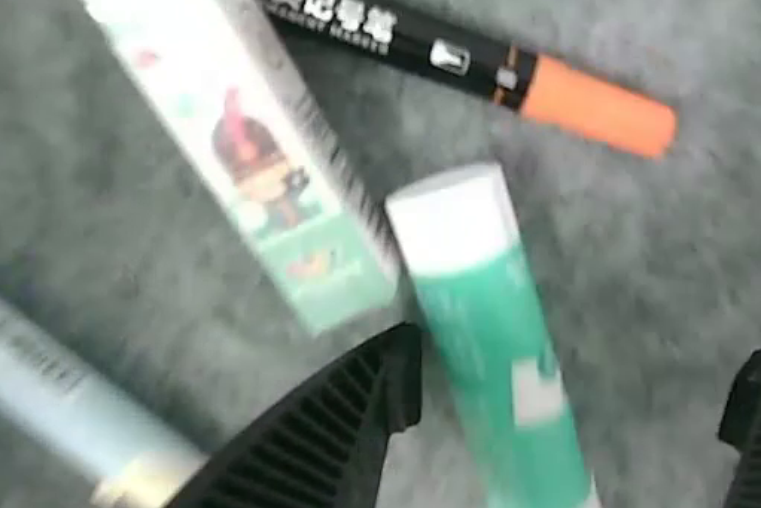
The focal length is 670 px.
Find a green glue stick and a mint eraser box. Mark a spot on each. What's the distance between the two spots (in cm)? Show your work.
Green glue stick: at (453, 218), depth ~ 10.9 cm
Mint eraser box: at (174, 9), depth ~ 9.2 cm
Difference across the image ~ 4.7 cm
Depth difference = 10.9 - 9.2 = 1.7 cm
Straight-line distance = sqrt(difference across the image**2 + depth difference**2) = sqrt(4.7**2 + 1.7**2) = 5.0 cm
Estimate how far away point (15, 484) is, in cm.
13.4
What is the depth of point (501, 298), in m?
0.112
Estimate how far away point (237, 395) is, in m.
0.129
